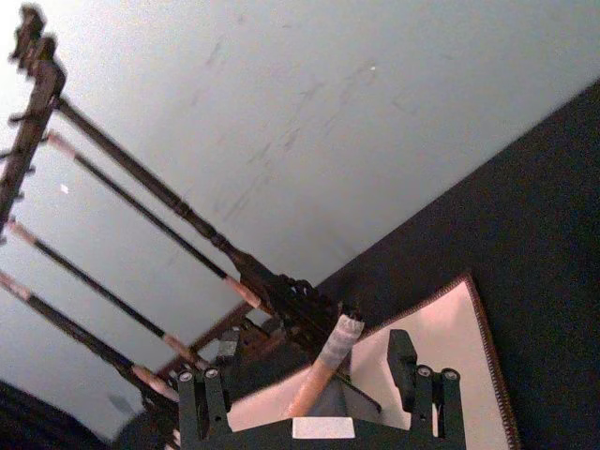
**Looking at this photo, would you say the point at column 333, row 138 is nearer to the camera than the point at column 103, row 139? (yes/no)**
no

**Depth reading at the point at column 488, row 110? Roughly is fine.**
The point at column 488, row 110 sits about 14 inches away.

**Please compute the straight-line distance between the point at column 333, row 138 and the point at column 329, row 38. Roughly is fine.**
About 4 inches apart.

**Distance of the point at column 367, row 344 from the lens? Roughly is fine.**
Around 13 inches.

